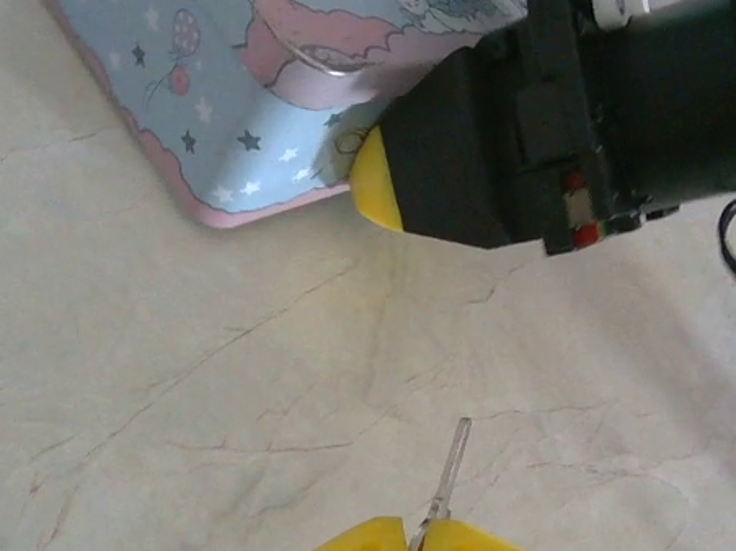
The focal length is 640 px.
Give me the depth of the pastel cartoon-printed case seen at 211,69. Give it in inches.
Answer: 7.0 inches.
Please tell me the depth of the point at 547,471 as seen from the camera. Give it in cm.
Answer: 26.0 centimeters.
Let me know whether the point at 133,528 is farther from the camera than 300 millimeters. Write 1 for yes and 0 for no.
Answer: 0
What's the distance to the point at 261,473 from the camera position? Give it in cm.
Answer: 19.2 centimeters.
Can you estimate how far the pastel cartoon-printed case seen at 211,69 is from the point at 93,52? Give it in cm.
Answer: 6.3 centimeters.
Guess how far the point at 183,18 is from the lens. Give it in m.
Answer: 0.180 meters.
